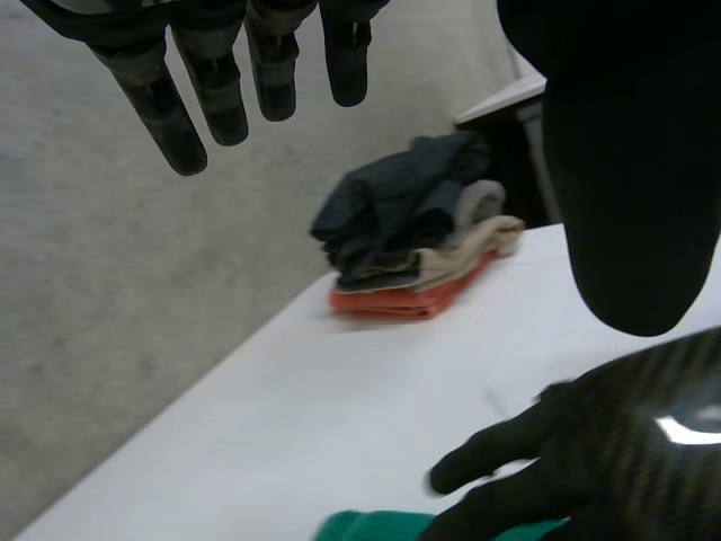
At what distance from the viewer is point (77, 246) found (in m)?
0.601

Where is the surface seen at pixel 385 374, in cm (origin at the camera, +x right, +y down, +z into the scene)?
(2.7, 11.2, 49.5)

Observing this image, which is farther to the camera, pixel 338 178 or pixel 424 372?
pixel 338 178

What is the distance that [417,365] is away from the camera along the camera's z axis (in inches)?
19.16

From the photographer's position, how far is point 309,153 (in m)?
1.003

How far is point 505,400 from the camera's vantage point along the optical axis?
1.257ft

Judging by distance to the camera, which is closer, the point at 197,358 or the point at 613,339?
the point at 613,339

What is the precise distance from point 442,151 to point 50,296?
1.754 ft

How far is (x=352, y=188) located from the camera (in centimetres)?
53.3

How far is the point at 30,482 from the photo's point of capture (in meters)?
0.527

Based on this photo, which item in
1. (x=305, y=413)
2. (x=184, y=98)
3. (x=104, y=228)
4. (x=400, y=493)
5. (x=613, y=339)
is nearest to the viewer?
(x=400, y=493)

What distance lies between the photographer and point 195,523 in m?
0.397

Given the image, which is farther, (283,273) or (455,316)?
(283,273)

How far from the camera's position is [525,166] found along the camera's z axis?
1.770m

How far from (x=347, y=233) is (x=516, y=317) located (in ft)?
0.751

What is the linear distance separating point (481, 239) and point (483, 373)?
0.710 ft

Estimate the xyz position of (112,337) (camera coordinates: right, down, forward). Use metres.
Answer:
(-0.352, 0.089, 0.620)

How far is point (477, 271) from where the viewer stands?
2.076 ft

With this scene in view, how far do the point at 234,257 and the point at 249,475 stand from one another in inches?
17.97

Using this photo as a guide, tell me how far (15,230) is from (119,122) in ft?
0.737

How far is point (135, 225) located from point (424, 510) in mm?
579

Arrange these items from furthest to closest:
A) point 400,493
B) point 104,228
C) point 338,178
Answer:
1. point 338,178
2. point 104,228
3. point 400,493

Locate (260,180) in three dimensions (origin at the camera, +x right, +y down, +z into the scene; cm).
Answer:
(-20.1, -18.6, 87.9)
